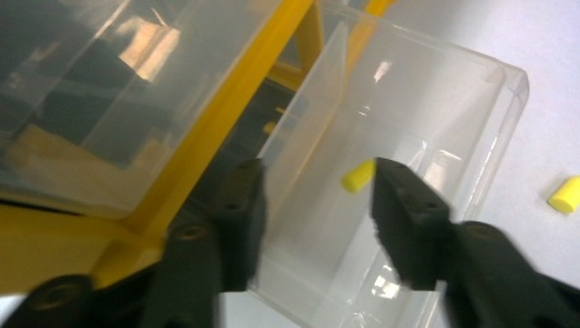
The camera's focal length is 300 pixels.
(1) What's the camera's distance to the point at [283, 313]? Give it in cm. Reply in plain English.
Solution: Roughly 19.0cm.
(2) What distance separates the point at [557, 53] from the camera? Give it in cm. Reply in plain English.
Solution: That's 22.0cm.
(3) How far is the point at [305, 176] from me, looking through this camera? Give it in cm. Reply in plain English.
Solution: Roughly 21.4cm.
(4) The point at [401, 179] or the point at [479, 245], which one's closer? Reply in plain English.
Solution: The point at [479, 245], it seems.
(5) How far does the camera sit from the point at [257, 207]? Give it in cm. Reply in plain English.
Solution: Roughly 8.2cm from the viewpoint.
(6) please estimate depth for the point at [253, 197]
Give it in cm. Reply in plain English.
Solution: Estimated at 8.0cm.
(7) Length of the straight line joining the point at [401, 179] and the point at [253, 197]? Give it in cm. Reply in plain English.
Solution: The distance is about 4.3cm.
